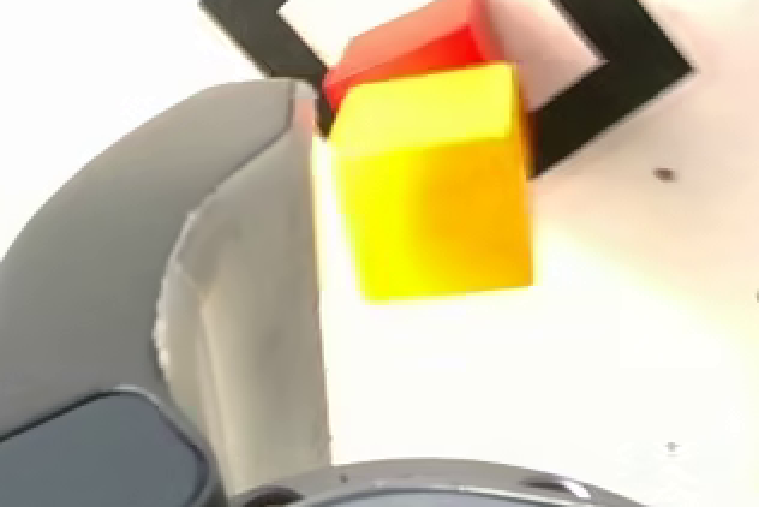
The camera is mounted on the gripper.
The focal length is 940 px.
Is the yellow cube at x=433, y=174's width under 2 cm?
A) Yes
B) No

B

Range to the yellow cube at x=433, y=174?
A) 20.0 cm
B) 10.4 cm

A

